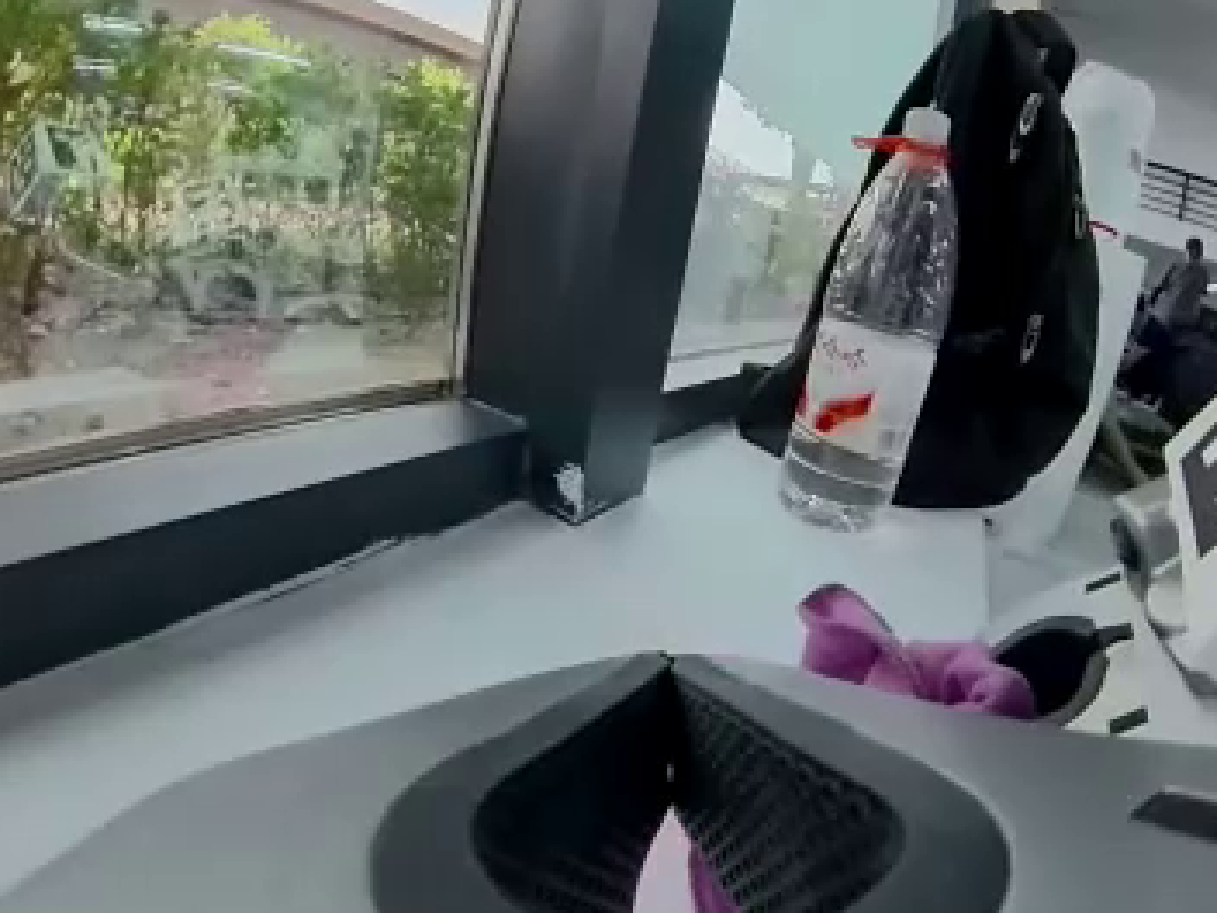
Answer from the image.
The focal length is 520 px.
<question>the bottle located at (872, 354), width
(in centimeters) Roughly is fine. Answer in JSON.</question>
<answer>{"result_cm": 9}</answer>
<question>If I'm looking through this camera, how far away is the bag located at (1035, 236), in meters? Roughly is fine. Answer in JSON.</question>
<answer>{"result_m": 0.36}</answer>
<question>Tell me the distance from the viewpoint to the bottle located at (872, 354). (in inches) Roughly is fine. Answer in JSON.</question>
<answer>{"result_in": 13}</answer>
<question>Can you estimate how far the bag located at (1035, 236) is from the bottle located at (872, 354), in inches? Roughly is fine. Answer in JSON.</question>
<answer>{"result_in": 7}</answer>
